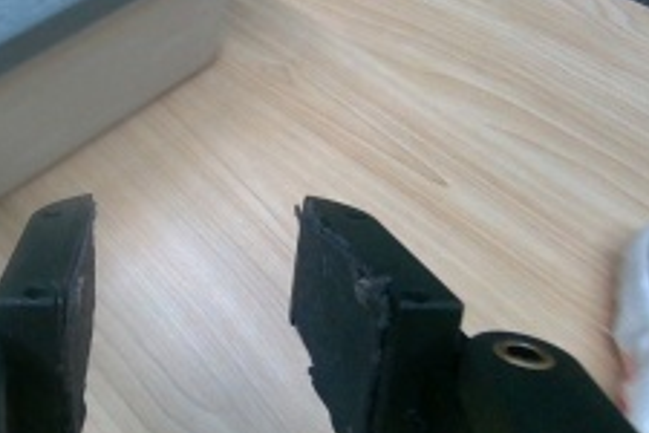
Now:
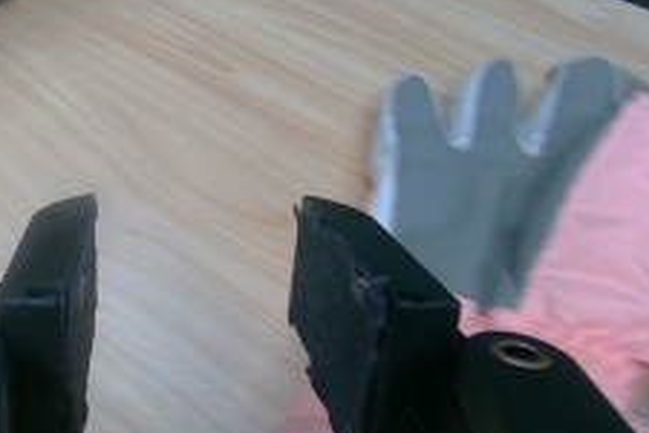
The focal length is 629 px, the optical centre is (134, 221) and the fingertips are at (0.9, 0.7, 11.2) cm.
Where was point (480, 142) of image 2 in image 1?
out of view
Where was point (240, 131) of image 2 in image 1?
[458, 261]
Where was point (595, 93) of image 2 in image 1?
out of view
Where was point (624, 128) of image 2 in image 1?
out of view
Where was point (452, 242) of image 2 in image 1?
out of view
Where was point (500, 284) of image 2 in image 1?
out of view
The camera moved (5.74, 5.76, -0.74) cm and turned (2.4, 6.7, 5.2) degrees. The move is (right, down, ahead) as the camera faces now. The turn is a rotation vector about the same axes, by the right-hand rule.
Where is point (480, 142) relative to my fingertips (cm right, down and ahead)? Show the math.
Match in image 1: out of view, so can't triangulate
Depth by eye: about 23.5 cm
Right of the camera = (x - centre x) * depth / focal length = (480 - 134) * 23.5 / 629 = 12.9 cm
Down from the camera = (y - centre y) * depth / focal length = (142 - 221) * 23.5 / 629 = -3.0 cm
Offset = (right, down, depth) - fingertips = (12.9, -3.0, 23.5) - (0.9, 0.7, 11.2) = (12.0, -3.7, 12.3) cm
Between the fingers? no
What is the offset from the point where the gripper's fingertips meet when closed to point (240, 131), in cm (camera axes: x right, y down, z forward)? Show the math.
Match in image 1: (458, 261)
Lens distortion: small
With the camera's turn undone = (458, 261) rotated by (-2.4, -6.7, -5.2) degrees = (374, 260)
Shift in x = 374 - 240 = 134 px
Pixels from centre = 374 - 134 = 240 px
Depth = (focal length * move right - pixels from centre * move ahead) / shift = (629 * 5.74 - 240 * (-0.74)) / 134 = (3610.46 - (-177.6)) / 134 = 3788.06 / 134 = 28.3 cm
Right of the camera = (x - centre x) * depth / focal length = (240 - 134) * 28.3 / 629 = 4.8 cm
Down from the camera = (y - centre y) * depth / focal length = (131 - 221) * 28.3 / 629 = -4.0 cm
Offset = (right, down, depth) - fingertips = (4.8, -4.0, 28.3) - (0.9, 0.7, 11.2) = (3.9, -4.7, 17.1) cm
Between the fingers? no
